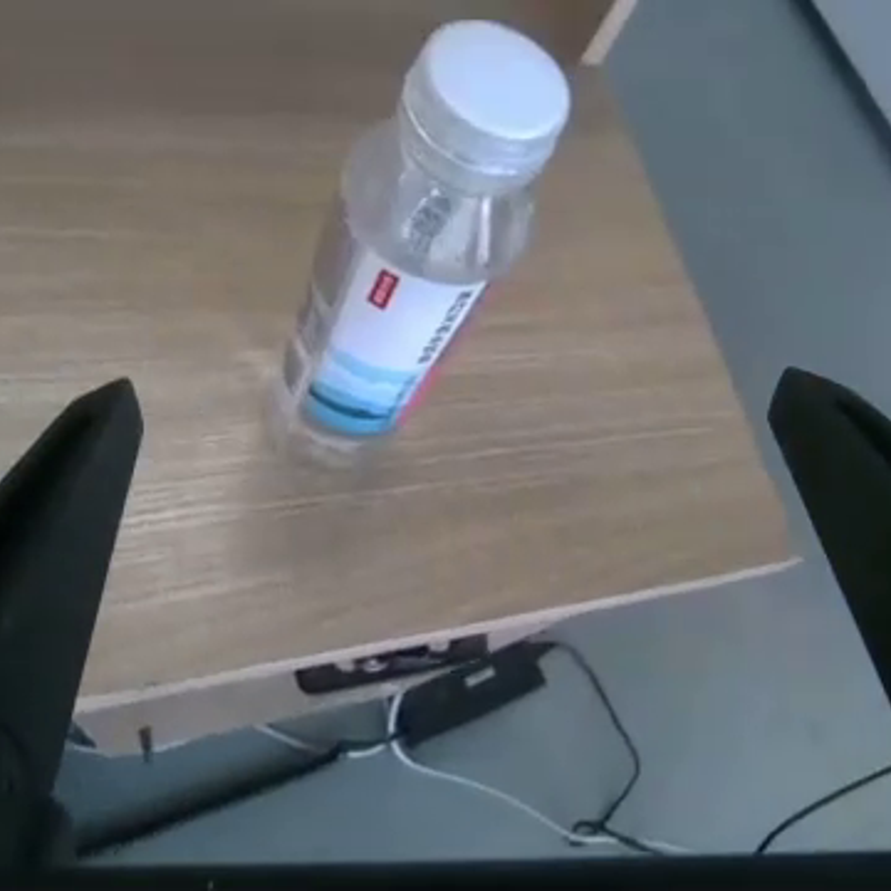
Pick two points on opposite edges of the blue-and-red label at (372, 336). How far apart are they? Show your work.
True size ≈ 4.5 cm
Opposite edges: (311, 299), (427, 370)
Size in pixels = sqrt((427 - 311)^2 + (370 - 299)^2) = 136 px
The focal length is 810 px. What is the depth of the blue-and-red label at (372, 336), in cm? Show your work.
Distance from the camera = focal length * true size / size in pixels = 810 * 4.5 / 136 = 26.8 cm
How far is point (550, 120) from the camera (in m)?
0.195
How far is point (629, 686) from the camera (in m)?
1.175
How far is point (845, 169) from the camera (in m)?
1.778
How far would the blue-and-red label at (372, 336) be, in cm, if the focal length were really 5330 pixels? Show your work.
Distance from the camera = focal length * true size / size in pixels = 5330 * 4.5 / 136 = 176.4 cm
